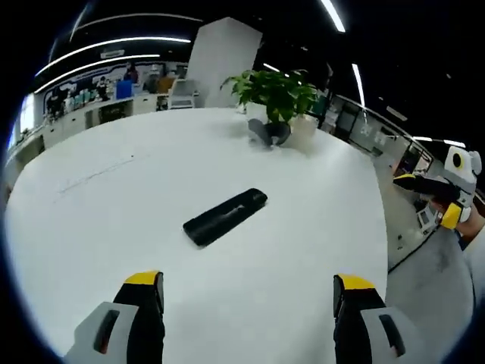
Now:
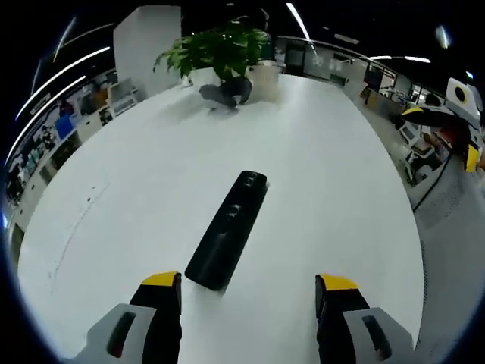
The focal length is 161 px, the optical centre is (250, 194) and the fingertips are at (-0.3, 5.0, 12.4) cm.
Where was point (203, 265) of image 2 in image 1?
[198, 227]
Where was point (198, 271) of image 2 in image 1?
[193, 229]
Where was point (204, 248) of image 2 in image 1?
[204, 218]
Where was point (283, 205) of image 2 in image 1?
[271, 220]
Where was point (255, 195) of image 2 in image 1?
[253, 205]
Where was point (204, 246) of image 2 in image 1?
[204, 217]
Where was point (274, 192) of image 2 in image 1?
[269, 210]
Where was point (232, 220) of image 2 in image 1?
[231, 211]
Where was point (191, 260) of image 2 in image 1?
[191, 219]
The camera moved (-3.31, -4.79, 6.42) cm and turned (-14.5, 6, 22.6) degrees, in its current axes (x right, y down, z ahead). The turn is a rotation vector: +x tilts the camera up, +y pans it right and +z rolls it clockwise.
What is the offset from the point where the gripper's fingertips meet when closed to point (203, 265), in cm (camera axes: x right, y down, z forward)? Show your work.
Match in image 1: (198, 227)
Lens distortion: small
Corrected for the turn = (198, 227) rotated by (14.5, -6, -22.6) degrees = (190, 208)
Disparity in y = 208 - 265 = -57 px
Pixels from centre = 208 - 194 = 14 px
Depth = (focal length * move down - pixels from centre * move ahead) / disparity = (161 * (-4.79) - 14 * 6.42) / (-57) = (-771.19 - 89.88) / (-57) = -861.07 / (-57) = 15.1 cm
Right of the camera ~ -4.9 cm
Down from the camera ~ 7.4 cm
From the fingertips = (right, down, depth) - fingertips = (-4.9, 7.4, 15.1) - (-0.3, 5.0, 12.4) = (-4.6, 2.4, 2.7) cm
Between the fingers? no
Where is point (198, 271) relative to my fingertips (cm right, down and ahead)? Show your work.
Match in image 1: (193, 229)
Lens distortion: too large to triangulate
Depth ~ 13.7 cm
Right of the camera ~ -5.1 cm
Down from the camera ~ 7.5 cm
From the fingertips = (right, down, depth) - fingertips = (-5.1, 7.5, 13.7) - (-0.3, 5.0, 12.4) = (-4.8, 2.5, 1.3) cm
Between the fingers? no
